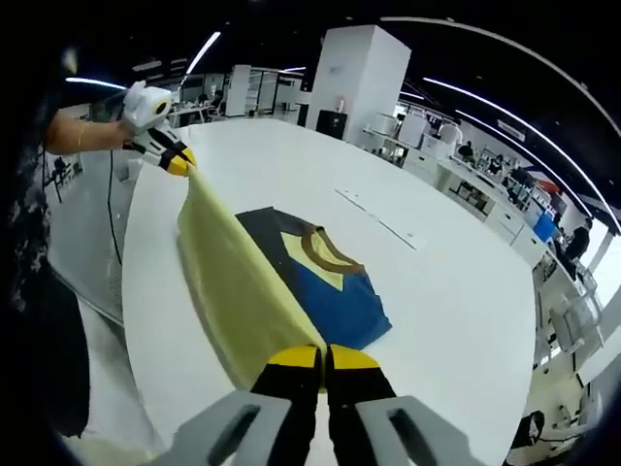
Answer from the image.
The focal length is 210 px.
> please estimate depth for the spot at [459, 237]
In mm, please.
Roughly 535mm.
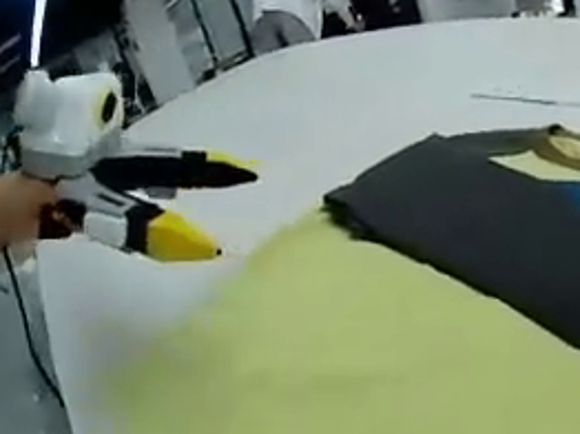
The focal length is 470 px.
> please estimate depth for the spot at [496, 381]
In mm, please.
Roughly 193mm.
